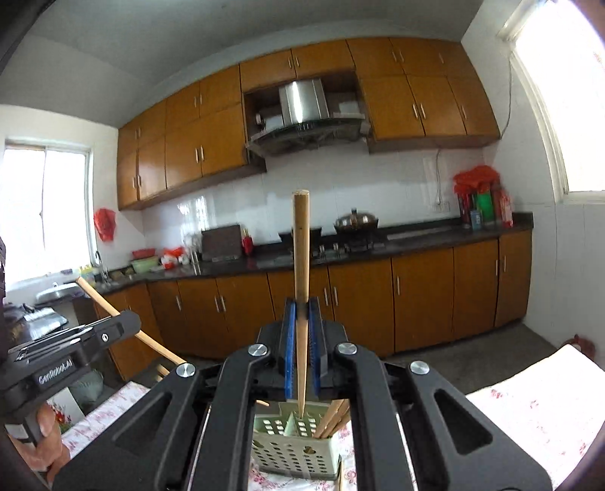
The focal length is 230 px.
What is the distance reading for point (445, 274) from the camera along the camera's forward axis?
4.029 feet

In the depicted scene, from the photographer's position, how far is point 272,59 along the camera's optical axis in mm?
1448

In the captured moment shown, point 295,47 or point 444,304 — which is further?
point 295,47

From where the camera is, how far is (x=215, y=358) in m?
1.609

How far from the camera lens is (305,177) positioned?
189.3 centimetres

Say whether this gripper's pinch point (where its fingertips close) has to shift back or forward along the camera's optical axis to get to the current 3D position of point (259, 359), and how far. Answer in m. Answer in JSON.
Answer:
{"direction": "back", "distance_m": 0.057}

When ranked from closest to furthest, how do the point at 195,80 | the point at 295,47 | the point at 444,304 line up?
the point at 444,304
the point at 295,47
the point at 195,80

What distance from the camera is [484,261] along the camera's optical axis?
45.67 inches

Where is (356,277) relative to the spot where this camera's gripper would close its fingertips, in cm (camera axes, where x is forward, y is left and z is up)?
(120.5, -31.6, -14.8)

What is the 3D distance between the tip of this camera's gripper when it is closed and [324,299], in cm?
129.7

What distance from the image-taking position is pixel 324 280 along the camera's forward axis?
137.1cm

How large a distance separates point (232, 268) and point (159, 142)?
4.635 feet

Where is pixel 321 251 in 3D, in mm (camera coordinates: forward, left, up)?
(1518, -127, -41)

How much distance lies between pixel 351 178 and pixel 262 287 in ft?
3.632

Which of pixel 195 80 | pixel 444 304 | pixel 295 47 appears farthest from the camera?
pixel 195 80

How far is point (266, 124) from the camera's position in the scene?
6.230 ft

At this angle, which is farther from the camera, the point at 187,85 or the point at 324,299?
the point at 187,85

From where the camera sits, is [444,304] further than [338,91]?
No

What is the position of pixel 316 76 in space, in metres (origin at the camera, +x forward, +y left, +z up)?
(1.441, -0.109, 1.290)

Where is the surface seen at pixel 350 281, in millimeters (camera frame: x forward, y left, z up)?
(1342, -286, -212)

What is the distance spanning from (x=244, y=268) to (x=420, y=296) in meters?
1.139

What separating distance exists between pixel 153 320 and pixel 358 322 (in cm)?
168.2

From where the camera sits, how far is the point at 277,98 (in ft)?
5.681

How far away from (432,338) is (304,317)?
1565 millimetres

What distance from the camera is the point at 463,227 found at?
5.023ft

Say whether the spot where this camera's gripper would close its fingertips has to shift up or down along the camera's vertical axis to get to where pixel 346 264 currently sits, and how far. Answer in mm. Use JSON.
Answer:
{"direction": "down", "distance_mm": 77}

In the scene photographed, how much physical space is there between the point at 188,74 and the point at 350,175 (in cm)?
192.7
